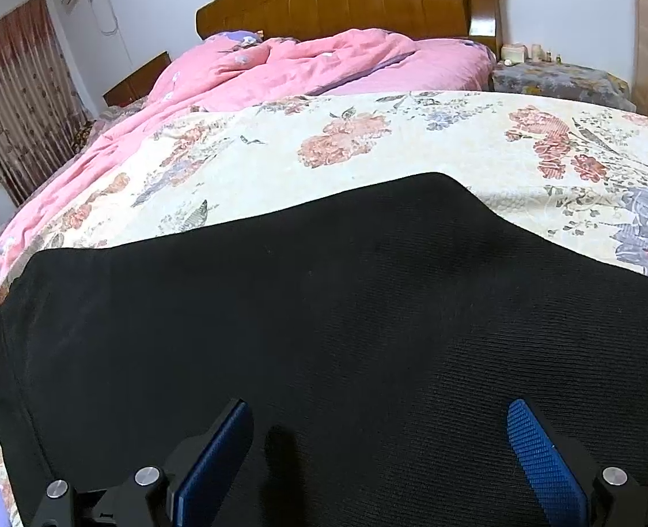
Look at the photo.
the depth at the floral bedspread at x=435, y=157, in millimeters? Roughly is fine. Just the number. Answer: 253
Give the 3D distance separating the pink quilt at x=292, y=71 and the spot at pixel x=315, y=303. Use millimeters. Roughly is fine. Just the number. Answer: 1009
